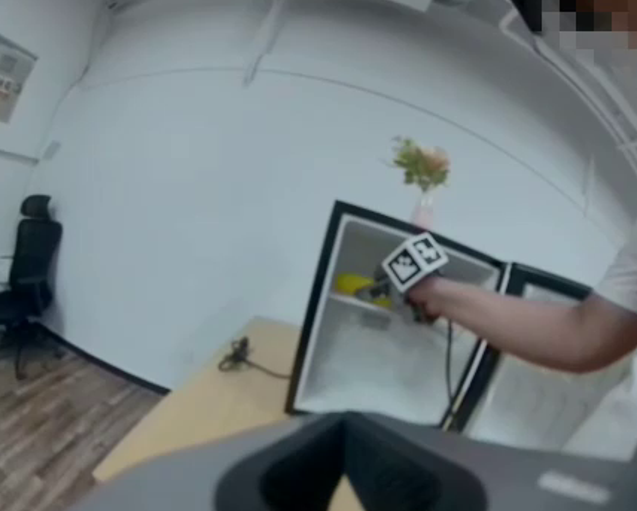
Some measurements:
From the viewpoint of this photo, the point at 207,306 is 1.170m away.
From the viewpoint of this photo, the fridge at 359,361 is 0.614m away.
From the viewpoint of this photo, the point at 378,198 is 1.181m away.
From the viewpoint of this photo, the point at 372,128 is 1.209m away.
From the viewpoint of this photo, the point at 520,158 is 1.218m away.
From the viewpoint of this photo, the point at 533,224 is 1.184m away.
